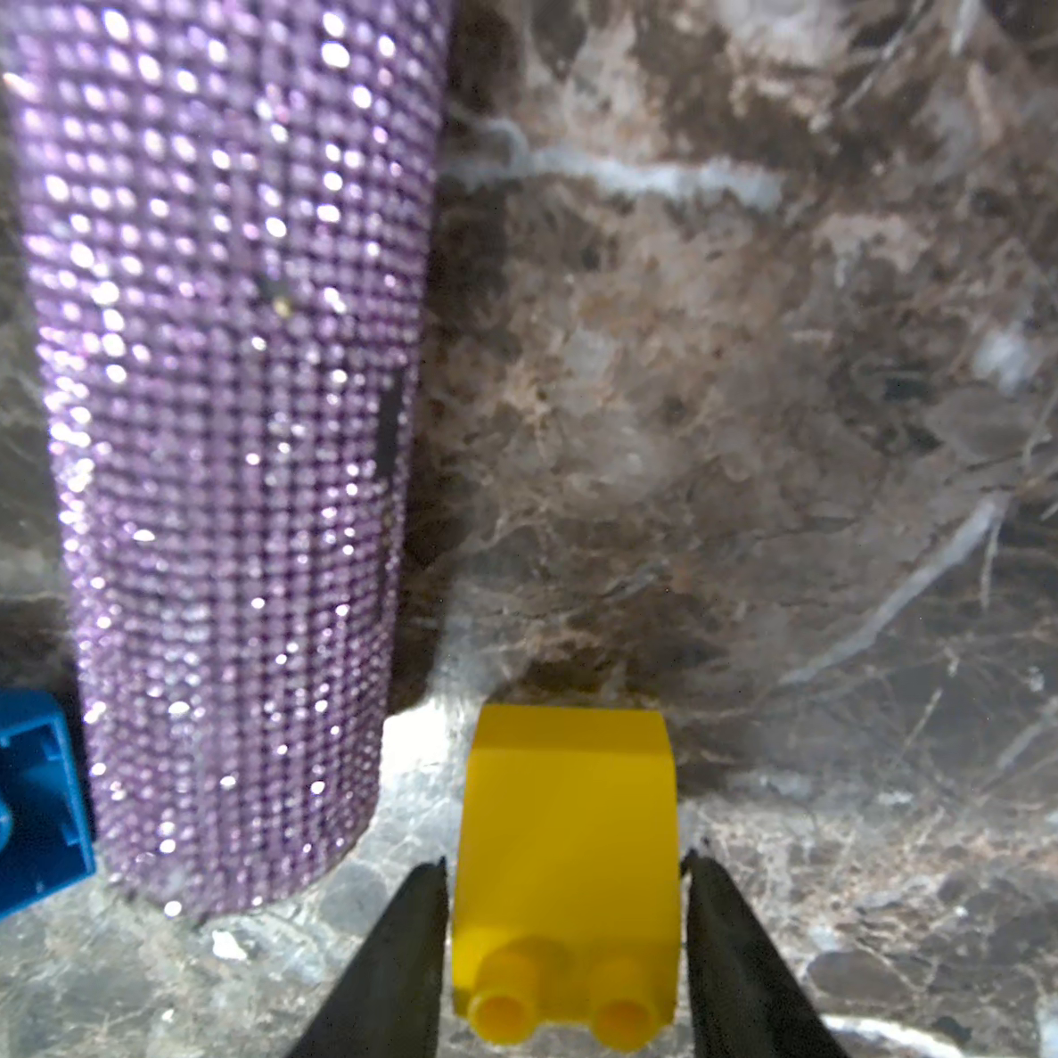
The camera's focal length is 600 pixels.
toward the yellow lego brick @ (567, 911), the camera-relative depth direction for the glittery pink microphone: farther
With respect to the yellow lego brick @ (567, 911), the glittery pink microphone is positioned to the left in the frame.
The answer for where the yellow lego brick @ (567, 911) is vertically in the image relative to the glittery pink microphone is down.
